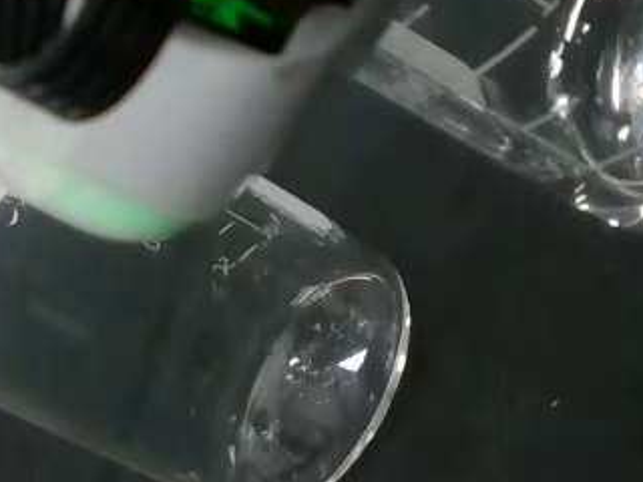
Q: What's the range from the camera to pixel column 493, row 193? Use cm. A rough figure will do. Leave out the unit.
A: 24
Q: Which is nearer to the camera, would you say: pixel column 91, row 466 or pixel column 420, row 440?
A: pixel column 420, row 440
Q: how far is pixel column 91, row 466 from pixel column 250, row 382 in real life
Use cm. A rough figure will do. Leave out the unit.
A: 10
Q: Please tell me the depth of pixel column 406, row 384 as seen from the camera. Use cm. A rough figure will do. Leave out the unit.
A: 23
